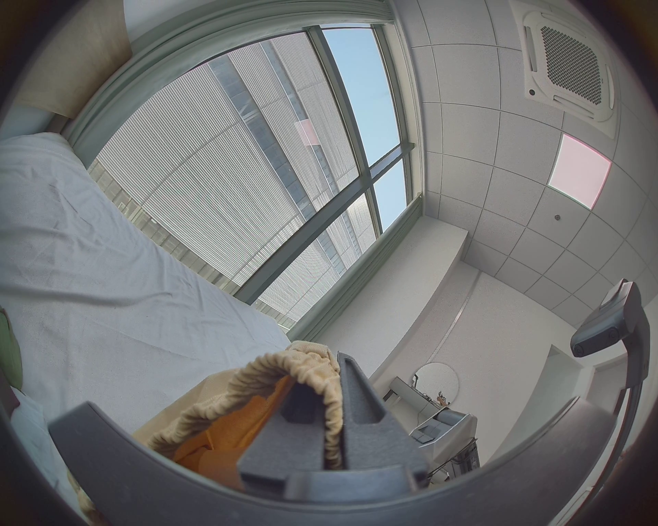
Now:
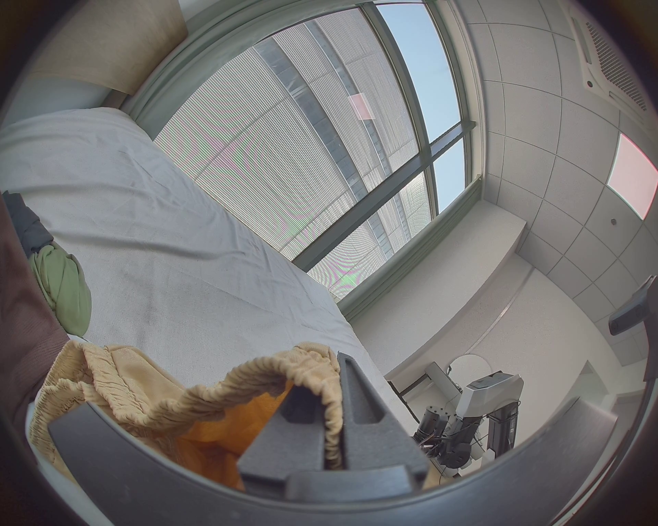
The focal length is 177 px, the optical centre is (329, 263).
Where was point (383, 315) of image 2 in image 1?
[338, 338]
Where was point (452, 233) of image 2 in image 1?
[398, 249]
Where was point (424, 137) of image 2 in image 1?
[363, 162]
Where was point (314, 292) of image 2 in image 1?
[258, 326]
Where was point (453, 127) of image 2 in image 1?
[393, 150]
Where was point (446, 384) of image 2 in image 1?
[413, 396]
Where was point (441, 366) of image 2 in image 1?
[405, 380]
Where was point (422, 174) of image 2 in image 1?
[363, 195]
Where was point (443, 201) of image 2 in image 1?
[386, 220]
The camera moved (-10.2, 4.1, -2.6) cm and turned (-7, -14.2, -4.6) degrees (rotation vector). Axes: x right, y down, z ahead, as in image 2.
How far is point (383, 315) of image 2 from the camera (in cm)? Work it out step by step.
Same point in image 1: (338, 338)
Lens distortion: small
Without the rotation = (338, 338) rotated by (7, 14.2, 4.6) degrees = (377, 318)
Shift in x = 377 - 383 = -6 px, too small to triangulate
Depth by eye ~ 203.5 cm
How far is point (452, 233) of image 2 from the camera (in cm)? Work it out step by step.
Same point in image 1: (398, 249)
Lens distortion: too large to triangulate
Depth by eye ~ 211.0 cm
